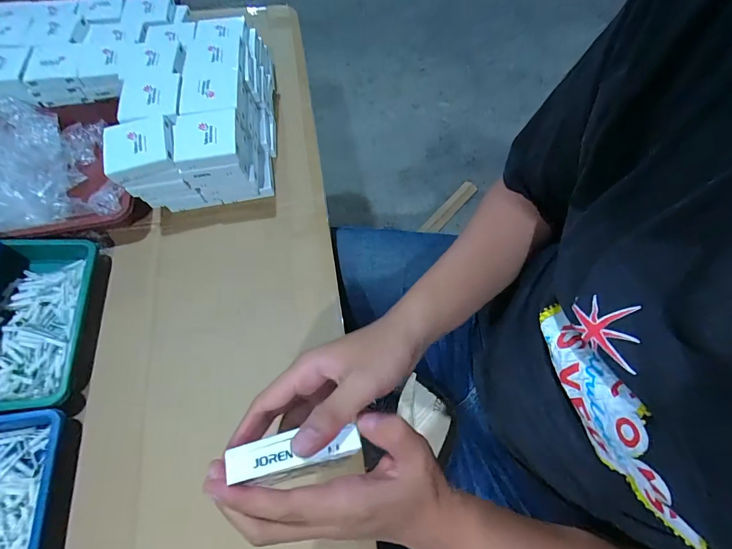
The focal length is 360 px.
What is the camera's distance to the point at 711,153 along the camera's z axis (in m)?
0.196

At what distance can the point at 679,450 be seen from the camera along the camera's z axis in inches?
7.83

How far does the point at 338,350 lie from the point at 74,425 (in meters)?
0.408

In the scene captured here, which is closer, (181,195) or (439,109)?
(181,195)

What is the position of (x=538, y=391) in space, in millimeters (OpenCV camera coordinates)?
(153, 104, 322)

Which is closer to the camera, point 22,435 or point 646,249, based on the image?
point 646,249

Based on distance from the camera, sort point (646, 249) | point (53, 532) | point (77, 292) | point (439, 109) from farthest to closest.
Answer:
point (439, 109) > point (77, 292) > point (53, 532) > point (646, 249)

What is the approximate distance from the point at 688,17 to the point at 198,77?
566 mm

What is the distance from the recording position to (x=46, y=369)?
18.37 inches

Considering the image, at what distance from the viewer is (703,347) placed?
20.2 centimetres

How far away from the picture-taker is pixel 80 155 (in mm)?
614

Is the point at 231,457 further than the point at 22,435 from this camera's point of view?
No

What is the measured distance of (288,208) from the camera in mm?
585

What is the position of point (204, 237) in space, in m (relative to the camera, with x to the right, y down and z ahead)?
(-0.247, -0.056, 0.553)

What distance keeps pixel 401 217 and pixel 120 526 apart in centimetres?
119.6

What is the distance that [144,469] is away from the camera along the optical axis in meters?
0.499

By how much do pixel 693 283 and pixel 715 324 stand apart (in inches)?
0.95

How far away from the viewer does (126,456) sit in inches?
19.66

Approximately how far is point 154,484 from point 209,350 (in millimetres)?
187

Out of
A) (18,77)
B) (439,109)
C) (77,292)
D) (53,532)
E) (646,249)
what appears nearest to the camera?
(646,249)

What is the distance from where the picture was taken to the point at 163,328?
53.1 centimetres

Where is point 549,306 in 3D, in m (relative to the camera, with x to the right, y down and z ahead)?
(0.168, 0.030, 0.333)

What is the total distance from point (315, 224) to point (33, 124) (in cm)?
48.0
